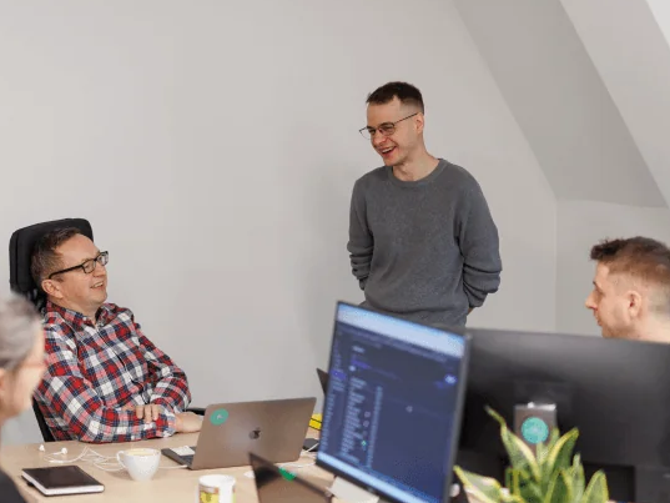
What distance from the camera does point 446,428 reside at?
2.24 meters

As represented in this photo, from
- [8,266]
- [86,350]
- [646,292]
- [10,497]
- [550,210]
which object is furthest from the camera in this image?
[550,210]

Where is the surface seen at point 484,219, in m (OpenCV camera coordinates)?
(0.50, -0.11, 4.22)

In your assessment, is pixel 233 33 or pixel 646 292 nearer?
pixel 646 292

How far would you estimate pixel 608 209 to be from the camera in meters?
5.05

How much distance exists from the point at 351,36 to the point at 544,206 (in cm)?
114

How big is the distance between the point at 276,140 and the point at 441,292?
0.99 m

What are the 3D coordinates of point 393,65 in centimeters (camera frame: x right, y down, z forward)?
(24, -75, 502)

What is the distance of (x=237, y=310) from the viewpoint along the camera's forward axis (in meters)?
4.81

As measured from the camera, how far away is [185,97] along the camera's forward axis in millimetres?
4621

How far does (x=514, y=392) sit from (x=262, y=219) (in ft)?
8.36

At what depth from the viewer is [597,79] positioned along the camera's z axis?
15.4 ft

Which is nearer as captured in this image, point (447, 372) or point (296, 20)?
point (447, 372)

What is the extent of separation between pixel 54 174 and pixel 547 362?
2528 millimetres

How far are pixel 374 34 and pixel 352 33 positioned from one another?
0.10 meters

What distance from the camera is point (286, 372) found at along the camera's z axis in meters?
4.95

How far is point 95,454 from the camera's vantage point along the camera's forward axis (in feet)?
10.1

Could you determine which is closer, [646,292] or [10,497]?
[10,497]

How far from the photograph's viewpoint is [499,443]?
2414mm

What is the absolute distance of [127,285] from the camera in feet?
15.0

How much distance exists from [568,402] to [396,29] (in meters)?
2.91

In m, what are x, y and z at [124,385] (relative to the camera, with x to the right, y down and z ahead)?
(-0.60, 0.38, 3.52)

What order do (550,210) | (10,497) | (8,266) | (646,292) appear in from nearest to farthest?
1. (10,497)
2. (646,292)
3. (8,266)
4. (550,210)
